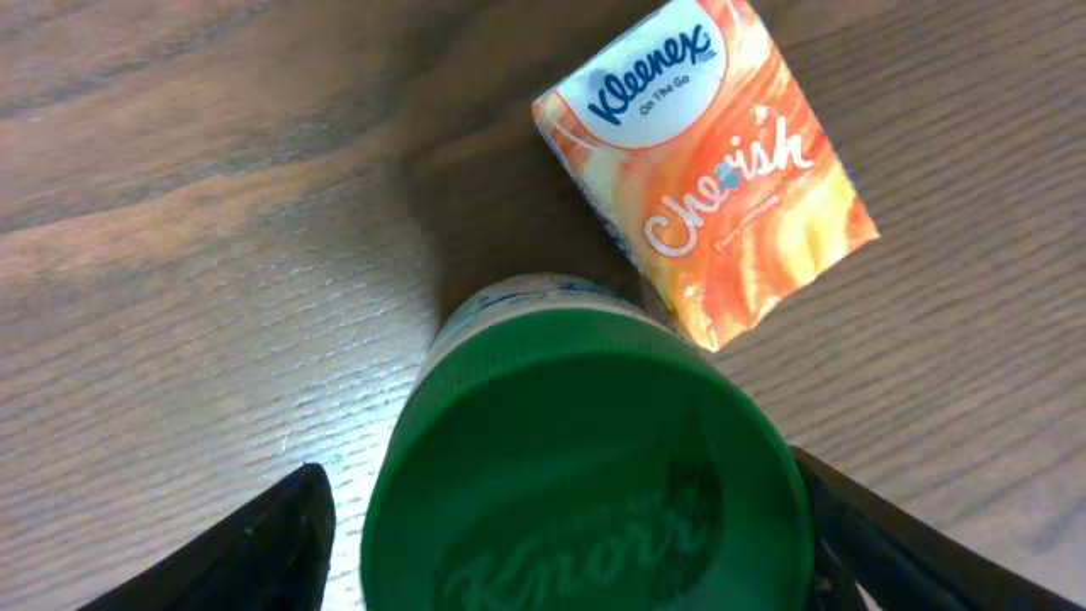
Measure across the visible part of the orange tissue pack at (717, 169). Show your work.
True span ≈ 7.2 cm
Opposite edges: (623, 37), (801, 287)
Apparent span = √((801 − 623)² + (287 − 37)²) = 307 px
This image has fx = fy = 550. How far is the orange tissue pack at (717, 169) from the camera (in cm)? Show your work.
Distance from the camera = focal length × true span ÷ apparent span = 550 × 7.2 ÷ 307 = 12.9 cm
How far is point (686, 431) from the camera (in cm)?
7.4
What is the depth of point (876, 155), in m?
0.156
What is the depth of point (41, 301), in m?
0.148
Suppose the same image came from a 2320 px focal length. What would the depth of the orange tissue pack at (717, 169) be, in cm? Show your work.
Distance from the camera = focal length × true span ÷ apparent span = 2320 × 7.2 ÷ 307 = 54.4 cm
